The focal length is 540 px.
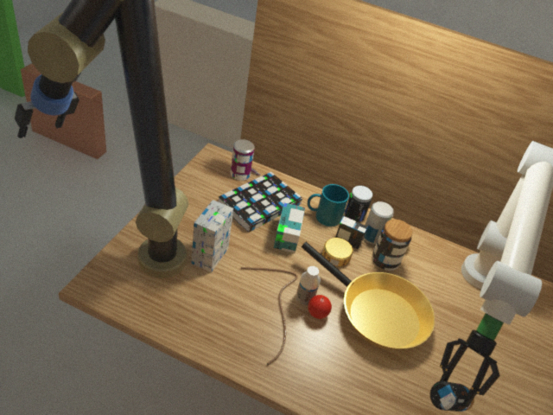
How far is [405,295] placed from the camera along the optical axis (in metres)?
1.495

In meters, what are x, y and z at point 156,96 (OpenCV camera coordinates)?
(-0.243, -0.225, 1.104)

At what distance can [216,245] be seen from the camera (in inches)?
55.75

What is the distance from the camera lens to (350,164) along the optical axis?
6.763 feet

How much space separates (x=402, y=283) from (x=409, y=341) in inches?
6.69

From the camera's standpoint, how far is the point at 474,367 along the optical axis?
137.3 cm

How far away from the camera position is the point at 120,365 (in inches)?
88.08

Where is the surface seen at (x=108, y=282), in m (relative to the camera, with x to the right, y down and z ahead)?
(-0.432, 0.192, 1.398)

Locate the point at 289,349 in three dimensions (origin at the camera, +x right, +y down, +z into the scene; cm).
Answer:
(3.3, 34.8, 133.2)

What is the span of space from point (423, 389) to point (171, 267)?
69.6cm

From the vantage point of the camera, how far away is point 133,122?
1149 millimetres

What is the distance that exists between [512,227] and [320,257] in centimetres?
49.0

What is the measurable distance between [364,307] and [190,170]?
71.0 centimetres

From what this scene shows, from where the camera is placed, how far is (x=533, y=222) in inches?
49.50

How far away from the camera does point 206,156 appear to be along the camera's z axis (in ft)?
5.991

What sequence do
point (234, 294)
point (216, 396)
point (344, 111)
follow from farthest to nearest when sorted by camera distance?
point (216, 396) → point (344, 111) → point (234, 294)

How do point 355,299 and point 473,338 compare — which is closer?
point 473,338

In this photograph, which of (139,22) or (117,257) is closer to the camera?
(139,22)

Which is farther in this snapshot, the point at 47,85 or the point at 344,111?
the point at 344,111

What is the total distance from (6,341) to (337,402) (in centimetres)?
159.9

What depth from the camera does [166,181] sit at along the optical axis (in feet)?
4.106

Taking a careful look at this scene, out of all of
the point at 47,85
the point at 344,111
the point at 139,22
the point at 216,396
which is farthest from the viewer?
the point at 216,396

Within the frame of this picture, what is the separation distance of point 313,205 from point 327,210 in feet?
0.356
